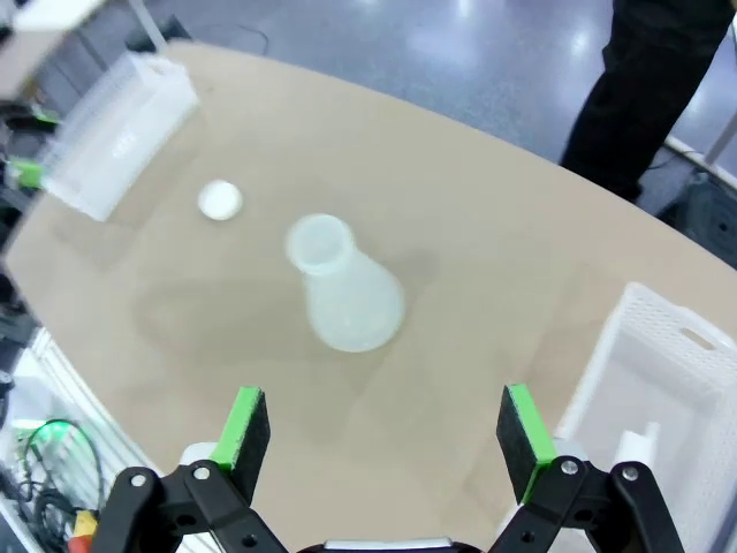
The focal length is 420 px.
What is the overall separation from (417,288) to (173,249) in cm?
33.4

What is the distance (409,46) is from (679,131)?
1.363 metres

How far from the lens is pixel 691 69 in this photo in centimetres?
59.1

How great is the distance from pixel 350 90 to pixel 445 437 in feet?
1.619

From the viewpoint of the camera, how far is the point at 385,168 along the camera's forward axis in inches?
20.60

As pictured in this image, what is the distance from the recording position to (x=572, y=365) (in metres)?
0.404

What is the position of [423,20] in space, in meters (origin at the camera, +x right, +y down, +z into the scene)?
(0.282, -1.395, 1.891)

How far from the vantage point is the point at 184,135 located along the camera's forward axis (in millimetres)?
607

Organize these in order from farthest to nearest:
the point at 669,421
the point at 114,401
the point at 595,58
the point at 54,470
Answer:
the point at 595,58 → the point at 54,470 → the point at 114,401 → the point at 669,421

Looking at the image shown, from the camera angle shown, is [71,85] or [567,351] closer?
[567,351]

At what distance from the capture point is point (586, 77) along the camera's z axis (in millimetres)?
1620

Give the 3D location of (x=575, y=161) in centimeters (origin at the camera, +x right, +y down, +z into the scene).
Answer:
(61.7, -36.8, 111.6)

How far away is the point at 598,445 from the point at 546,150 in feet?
4.624

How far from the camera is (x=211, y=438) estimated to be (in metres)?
0.433

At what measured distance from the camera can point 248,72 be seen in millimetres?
638

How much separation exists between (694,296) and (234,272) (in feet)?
1.895

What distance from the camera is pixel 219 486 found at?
0.285 feet

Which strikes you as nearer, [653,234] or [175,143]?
[653,234]

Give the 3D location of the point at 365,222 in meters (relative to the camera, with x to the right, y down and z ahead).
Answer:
(-0.005, -0.074, 0.499)

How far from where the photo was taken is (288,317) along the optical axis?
47.1 centimetres

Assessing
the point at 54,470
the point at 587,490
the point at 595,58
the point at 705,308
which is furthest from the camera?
the point at 595,58

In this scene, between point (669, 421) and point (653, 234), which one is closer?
point (669, 421)

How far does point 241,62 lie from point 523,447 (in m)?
0.751
